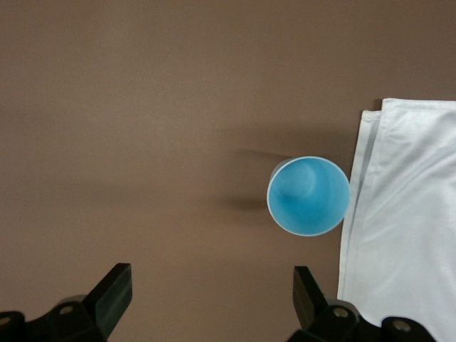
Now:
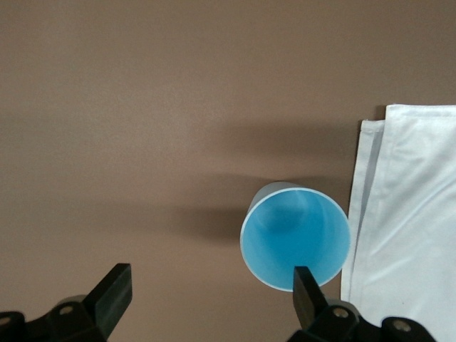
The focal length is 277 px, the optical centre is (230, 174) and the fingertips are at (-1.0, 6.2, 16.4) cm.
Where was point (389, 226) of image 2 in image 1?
[381, 197]
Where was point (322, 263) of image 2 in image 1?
[327, 218]
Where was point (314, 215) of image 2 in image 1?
[322, 184]
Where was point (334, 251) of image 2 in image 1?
[337, 208]
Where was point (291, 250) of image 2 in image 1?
[302, 212]
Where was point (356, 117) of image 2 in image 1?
[358, 108]
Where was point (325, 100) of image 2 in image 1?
[333, 93]
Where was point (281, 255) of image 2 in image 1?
[296, 215]
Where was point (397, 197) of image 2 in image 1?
[388, 174]
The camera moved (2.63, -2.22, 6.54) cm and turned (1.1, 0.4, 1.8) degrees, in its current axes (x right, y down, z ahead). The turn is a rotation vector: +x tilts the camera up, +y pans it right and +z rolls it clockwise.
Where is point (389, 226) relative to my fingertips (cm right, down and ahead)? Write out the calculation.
In image 1: (381, 197)
Lens distortion: small
Without the rotation = (381, 197) rotated by (-1.1, -0.4, -1.8) degrees = (379, 198)
Disparity in y = 198 - 226 = -28 px
Pixels from centre = 198 - 174 = 24 px
Depth = (focal length * move down - pixels from centre * move ahead) / disparity = (277 * (-2.22) - 24 * 6.54) / (-28) = (-614.94 - 156.96) / (-28) = -771.9 / (-28) = 27.6 cm
Right of the camera: about 16.0 cm
Down from the camera: about 5.3 cm
Offset = (right, down, depth) - fingertips = (16.0, 5.3, 27.6) - (-1.0, 6.2, 16.4) = (17.0, -0.9, 11.2) cm
Is that point where the fingertips would close? no
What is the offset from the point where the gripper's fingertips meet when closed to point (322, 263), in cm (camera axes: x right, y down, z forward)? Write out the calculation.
In image 1: (327, 218)
Lens distortion: small
Without the rotation = (327, 218) rotated by (-1.1, -0.4, -1.8) degrees = (327, 220)
Disparity in y = 220 - 263 = -43 px
Pixels from centre = 220 - 174 = 46 px
Depth = (focal length * move down - pixels from centre * move ahead) / disparity = (277 * (-2.22) - 46 * 6.54) / (-43) = (-614.94 - 300.84) / (-43) = -915.78 / (-43) = 21.3 cm
Right of the camera = (x - centre x) * depth / focal length = (322 - 230) * 21.3 / 277 = 7.1 cm
Down from the camera = (y - centre y) * depth / focal length = (263 - 174) * 21.3 / 277 = 6.8 cm
Offset = (right, down, depth) - fingertips = (7.1, 6.8, 21.3) - (-1.0, 6.2, 16.4) = (8.1, 0.6, 4.9) cm
Is that point where the fingertips would close? no
